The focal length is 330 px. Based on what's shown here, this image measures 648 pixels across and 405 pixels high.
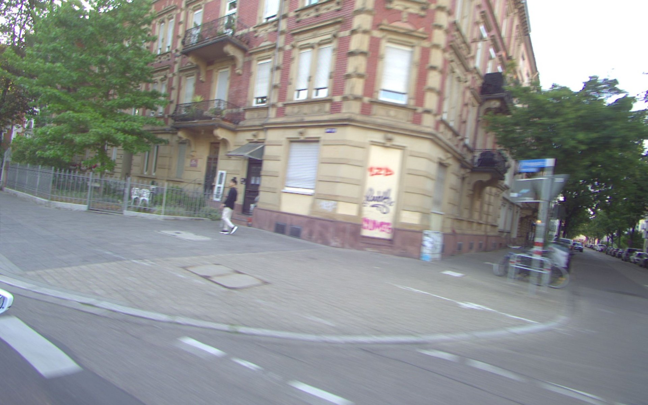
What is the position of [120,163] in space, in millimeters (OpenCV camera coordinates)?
(-13787, -3102, 22420)

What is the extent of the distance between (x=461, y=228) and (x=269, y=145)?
34.5 ft

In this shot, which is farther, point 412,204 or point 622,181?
point 622,181

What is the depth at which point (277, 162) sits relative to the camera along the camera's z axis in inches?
531

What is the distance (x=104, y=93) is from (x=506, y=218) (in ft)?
95.8

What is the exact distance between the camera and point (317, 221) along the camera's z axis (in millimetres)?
11869

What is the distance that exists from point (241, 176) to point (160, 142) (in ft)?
20.9

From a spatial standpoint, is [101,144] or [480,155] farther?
[480,155]

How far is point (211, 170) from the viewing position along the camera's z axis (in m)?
16.5

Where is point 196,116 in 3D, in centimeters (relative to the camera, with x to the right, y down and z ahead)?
(-590, -416, 1519)

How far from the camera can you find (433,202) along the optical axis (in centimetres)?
1363

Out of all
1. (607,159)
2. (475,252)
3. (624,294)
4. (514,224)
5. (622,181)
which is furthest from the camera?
(514,224)

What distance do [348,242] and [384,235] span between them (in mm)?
1499

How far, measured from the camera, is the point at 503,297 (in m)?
7.73

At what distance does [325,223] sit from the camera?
38.3 ft

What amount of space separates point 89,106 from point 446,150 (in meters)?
16.0

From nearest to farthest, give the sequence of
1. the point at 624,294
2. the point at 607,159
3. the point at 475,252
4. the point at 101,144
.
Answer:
the point at 624,294, the point at 101,144, the point at 475,252, the point at 607,159

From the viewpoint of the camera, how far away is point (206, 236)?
1067cm

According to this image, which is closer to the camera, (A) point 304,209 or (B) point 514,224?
(A) point 304,209

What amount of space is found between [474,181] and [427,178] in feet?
21.5

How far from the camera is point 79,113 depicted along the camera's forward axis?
14.8 meters

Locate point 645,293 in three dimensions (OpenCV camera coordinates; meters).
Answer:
(12.89, 3.17, 13.42)

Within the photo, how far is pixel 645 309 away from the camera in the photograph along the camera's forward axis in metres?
9.54
